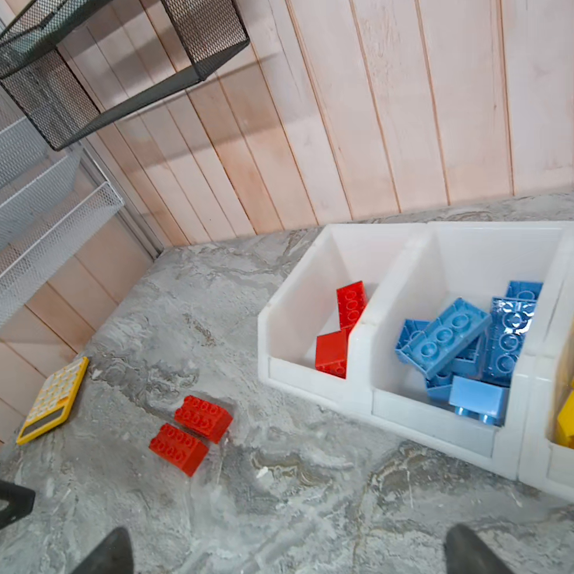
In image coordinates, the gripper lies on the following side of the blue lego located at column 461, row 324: left.
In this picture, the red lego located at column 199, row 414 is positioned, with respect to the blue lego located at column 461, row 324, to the left.
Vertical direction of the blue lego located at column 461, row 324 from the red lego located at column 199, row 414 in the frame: up
